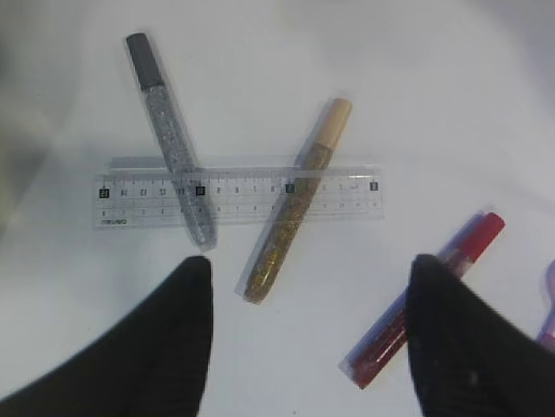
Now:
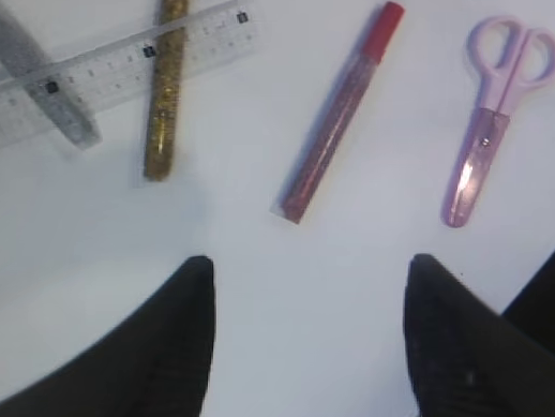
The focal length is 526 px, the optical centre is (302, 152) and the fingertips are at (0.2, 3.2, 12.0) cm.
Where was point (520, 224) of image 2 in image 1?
out of view
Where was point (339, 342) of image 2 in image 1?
out of view
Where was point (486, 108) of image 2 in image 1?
[553, 336]
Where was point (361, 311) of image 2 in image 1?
out of view
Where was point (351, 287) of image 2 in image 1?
out of view
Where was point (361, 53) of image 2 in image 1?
[459, 248]
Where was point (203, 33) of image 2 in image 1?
[338, 188]
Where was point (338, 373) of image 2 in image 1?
out of view
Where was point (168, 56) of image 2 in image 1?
[303, 197]
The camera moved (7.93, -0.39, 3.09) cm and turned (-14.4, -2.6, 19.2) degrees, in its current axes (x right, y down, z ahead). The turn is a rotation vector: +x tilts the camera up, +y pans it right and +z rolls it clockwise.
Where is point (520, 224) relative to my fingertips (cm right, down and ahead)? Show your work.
Match in image 1: out of view, so can't triangulate
Estimated depth ≈ 30.6 cm
Right of the camera = (x - centre x) * depth / focal length = (520 - 302) * 30.6 / 526 = 12.7 cm
Down from the camera = (y - centre y) * depth / focal length = (224 - 152) * 30.6 / 526 = 4.2 cm
From the fingertips = (right, down, depth) - fingertips = (12.7, 4.2, 30.6) - (0.2, 3.2, 12.0) = (12.5, 1.0, 18.6) cm
If I closed now, would that point be between the fingertips? no
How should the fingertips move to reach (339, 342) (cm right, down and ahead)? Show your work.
Match in image 1: out of view, so can't triangulate
Estimated depth ≈ 29.8 cm
Right of the camera = (x - centre x) * depth / focal length = (339 - 302) * 29.8 / 526 = 2.1 cm
Down from the camera = (y - centre y) * depth / focal length = (342 - 152) * 29.8 / 526 = 10.8 cm
From the fingertips = (right, down, depth) - fingertips = (2.1, 10.8, 29.8) - (0.2, 3.2, 12.0) = (1.9, 7.6, 17.8) cm
If I closed now, would that point be between the fingertips? no
